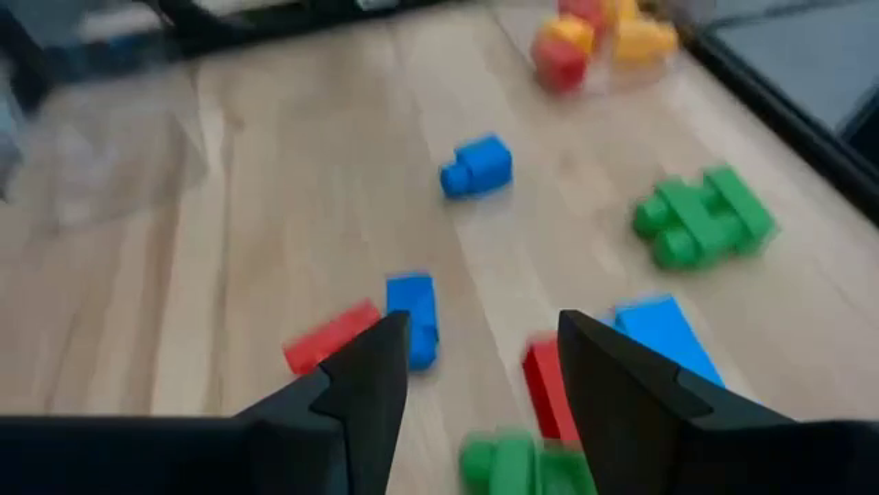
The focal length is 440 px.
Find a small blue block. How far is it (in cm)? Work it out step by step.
Location: (409, 288)
Edge pixels: (408, 274), (416, 368)
Span in the image = √((416 - 408)² + (368 - 274)²) = 94 px
Physical span ≈ 6.3 cm
Distance from the camera = focal length · physical span / span in the image = 440 · 6.3 / 94 = 29.5 cm
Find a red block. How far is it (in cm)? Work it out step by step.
Location: (316, 345)
Edge pixels: (289, 363), (378, 311)
Span in the image = √((378 - 289)² + (363 - 311)²) = 103 px
Physical span ≈ 6.3 cm
Distance from the camera = focal length · physical span / span in the image = 440 · 6.3 / 103 = 26.9 cm
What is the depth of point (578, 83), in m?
0.444
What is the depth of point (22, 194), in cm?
43.5
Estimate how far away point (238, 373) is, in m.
0.307
